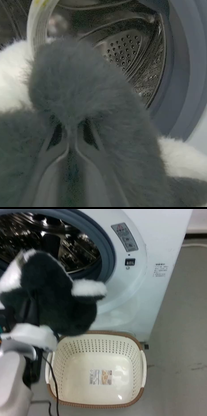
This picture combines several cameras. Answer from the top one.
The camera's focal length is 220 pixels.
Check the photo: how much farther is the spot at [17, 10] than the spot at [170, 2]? It's 0.293 m deeper.
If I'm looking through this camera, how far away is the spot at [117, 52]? Looks like 0.599 m.
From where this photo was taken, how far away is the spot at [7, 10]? Its depth is about 0.480 m.
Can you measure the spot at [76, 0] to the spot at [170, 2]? Around 0.373 m, point to point.
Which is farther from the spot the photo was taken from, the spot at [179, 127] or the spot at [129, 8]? That's the spot at [129, 8].
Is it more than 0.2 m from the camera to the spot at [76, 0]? Yes
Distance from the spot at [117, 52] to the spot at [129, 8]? Close to 0.112 m.
